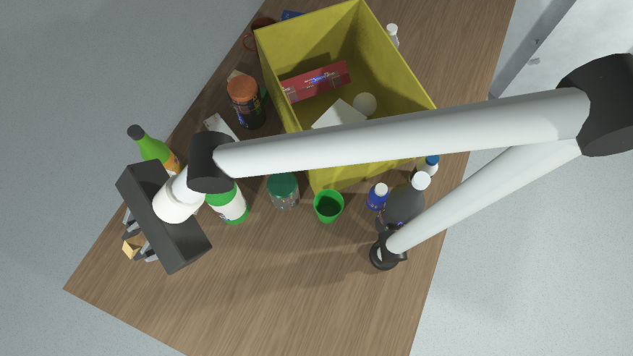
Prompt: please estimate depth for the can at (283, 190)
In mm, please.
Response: 799 mm

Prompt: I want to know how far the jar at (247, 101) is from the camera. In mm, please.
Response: 866 mm

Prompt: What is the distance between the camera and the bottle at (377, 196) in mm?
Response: 821 mm

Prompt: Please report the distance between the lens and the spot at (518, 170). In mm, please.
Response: 343 mm

